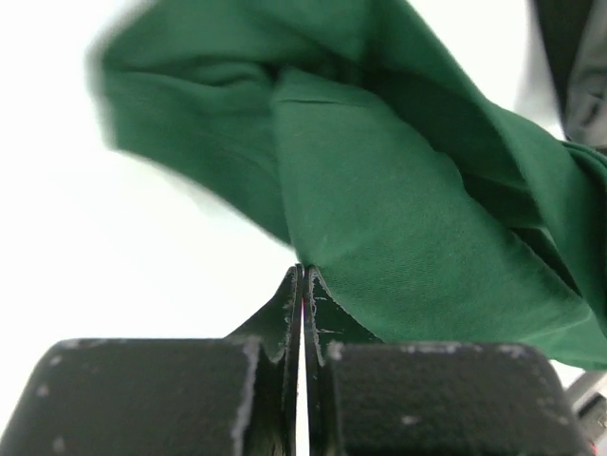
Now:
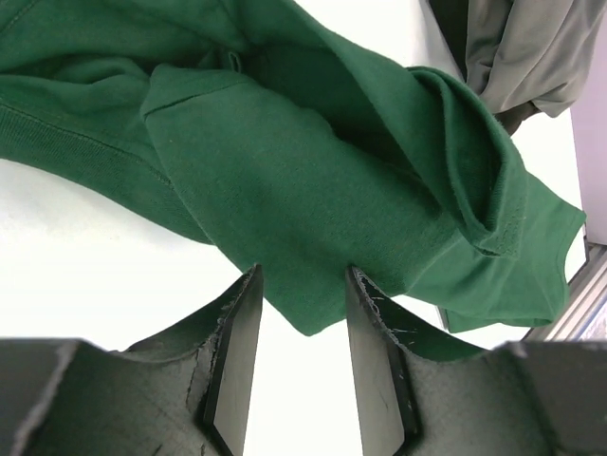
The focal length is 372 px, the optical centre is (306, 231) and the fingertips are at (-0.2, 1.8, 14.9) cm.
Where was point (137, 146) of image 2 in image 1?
[258, 153]
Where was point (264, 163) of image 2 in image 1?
[390, 192]
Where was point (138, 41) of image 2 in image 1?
[269, 48]
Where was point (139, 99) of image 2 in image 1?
[264, 104]
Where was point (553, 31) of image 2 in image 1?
out of view
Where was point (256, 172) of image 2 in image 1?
[377, 198]
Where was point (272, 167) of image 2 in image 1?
[398, 199]
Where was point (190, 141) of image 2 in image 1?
[317, 142]
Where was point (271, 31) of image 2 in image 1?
[410, 66]
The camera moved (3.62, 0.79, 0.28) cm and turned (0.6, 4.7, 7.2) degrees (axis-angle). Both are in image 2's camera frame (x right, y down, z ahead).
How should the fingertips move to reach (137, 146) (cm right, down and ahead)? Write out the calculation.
Match in image 1: (258, 153)
Lens distortion: small
Corrected for the turn = (258, 153) rotated by (-0.6, -4.7, -7.2) degrees = (217, 165)
Parallax in x = 217 - 137 = 80 px
Pixels from centre = 217 - 306 = -89 px
Depth = (focal length * move right - pixels from centre * move ahead) / parallax = (372 * 3.62 - (-89) * 0.28) / 80 = (1346.64 - (-24.92)) / 80 = 1371.56 / 80 = 17.1 cm
Right of the camera = (x - centre x) * depth / focal length = (137 - 306) * 17.1 / 372 = -7.8 cm
Down from the camera = (y - centre y) * depth / focal length = (146 - 231) * 17.1 / 372 = -3.9 cm
Offset = (right, down, depth) - fingertips = (-7.8, -3.9, 17.1) - (-0.2, 1.8, 14.9) = (-7.6, -5.7, 2.2) cm
Between the fingers? no
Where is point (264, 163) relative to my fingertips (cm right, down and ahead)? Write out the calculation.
Match in image 1: (390, 192)
Lens distortion: small
Corrected for the turn = (390, 192) rotated by (-0.6, -4.7, -7.2) degrees = (353, 188)
Parallax in x = 353 - 264 = 89 px
Pixels from centre = 353 - 306 = 47 px
Depth = (focal length * move right - pixels from centre * move ahead) / parallax = (372 * 3.62 - 47 * 0.28) / 89 = (1346.64 - 13.16) / 89 = 1333.48 / 89 = 15.0 cm
Right of the camera = (x - centre x) * depth / focal length = (264 - 306) * 15.0 / 372 = -1.7 cm
Down from the camera = (y - centre y) * depth / focal length = (163 - 231) * 15.0 / 372 = -2.7 cm
Offset = (right, down, depth) - fingertips = (-1.7, -2.7, 15.0) - (-0.2, 1.8, 14.9) = (-1.5, -4.5, 0.1) cm
Between the fingers? no
